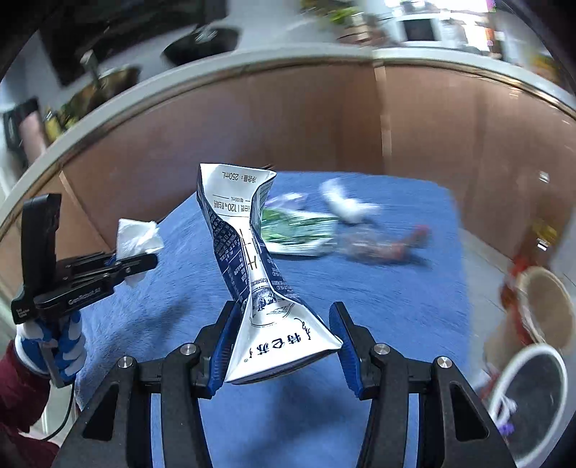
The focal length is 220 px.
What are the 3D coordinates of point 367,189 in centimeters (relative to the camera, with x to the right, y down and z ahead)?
(15.0, -10.9, 36.9)

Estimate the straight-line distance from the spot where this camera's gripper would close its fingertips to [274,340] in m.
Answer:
0.044

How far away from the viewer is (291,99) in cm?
58.1

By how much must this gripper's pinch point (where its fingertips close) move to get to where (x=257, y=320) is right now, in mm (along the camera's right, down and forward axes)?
(-13, -6, -37)

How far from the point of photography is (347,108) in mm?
690

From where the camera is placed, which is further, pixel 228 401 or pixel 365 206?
pixel 365 206

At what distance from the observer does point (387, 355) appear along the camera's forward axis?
0.068 metres

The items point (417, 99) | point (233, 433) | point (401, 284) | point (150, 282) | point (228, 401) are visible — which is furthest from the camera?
point (417, 99)

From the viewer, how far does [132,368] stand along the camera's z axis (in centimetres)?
5.7

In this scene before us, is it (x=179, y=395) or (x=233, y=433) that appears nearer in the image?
(x=179, y=395)

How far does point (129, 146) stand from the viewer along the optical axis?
42.4 cm

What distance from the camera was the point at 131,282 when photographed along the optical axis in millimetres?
198

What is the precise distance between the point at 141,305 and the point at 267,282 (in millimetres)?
285

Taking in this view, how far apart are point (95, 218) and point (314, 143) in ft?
2.455

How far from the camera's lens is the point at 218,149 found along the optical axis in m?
0.565

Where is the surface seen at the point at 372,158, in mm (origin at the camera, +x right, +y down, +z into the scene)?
(397, -415, 885)

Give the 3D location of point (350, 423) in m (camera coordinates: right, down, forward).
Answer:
(0.052, 0.137, 0.129)

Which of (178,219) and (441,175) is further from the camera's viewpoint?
(441,175)

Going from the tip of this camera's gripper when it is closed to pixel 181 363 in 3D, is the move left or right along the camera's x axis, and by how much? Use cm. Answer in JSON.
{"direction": "left", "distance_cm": 3.7}

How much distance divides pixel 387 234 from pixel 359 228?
0.042 metres

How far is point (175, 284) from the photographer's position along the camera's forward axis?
0.987ft

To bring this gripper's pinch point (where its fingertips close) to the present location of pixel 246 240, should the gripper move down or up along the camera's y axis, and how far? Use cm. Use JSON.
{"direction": "up", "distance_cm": 4.1}

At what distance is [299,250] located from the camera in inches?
10.91

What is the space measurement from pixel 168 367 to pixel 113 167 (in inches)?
23.89

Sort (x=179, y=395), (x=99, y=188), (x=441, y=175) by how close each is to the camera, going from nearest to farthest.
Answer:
(x=179, y=395)
(x=99, y=188)
(x=441, y=175)

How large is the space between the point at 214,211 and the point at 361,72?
0.914 meters

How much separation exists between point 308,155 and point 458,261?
63.1 cm
